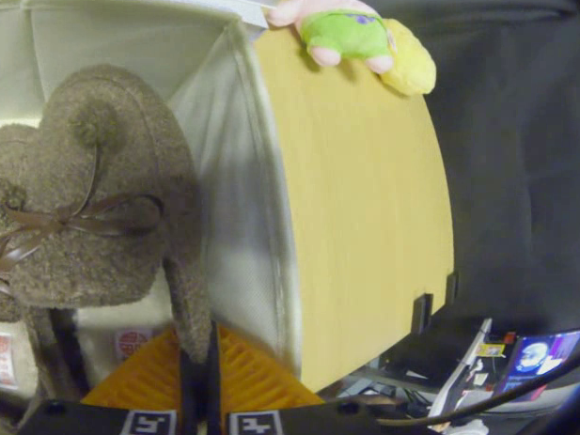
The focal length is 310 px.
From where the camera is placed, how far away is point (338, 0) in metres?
0.34

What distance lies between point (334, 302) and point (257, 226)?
10.93 inches

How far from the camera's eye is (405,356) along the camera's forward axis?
1.45 m

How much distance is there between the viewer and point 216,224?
14.8cm

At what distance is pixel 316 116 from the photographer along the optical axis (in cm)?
39.3

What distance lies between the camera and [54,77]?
4.73 inches

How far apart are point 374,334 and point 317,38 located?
0.48 meters

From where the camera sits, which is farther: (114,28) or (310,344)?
(310,344)

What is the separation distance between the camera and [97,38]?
0.328ft

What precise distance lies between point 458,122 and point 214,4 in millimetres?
1049

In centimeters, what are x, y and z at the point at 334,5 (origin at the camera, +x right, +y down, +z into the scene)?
(9.0, -33.8, 33.7)

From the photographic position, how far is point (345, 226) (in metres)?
0.40

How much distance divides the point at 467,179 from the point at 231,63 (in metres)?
1.12

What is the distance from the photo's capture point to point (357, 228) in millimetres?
411

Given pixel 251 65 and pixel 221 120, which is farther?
pixel 221 120

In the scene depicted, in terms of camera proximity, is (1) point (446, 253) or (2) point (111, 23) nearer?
(2) point (111, 23)

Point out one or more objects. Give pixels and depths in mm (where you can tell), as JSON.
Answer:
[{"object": "thin ribbon bow", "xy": [87, 217]}, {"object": "small plush toy", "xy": [351, 36], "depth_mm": 348}]

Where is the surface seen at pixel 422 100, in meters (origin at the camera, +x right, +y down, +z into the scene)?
(0.347, -0.315, 0.664)
